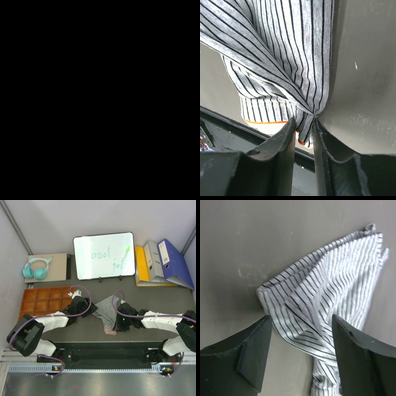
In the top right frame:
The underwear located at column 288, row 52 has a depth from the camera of five inches.
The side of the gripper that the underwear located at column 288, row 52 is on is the left.
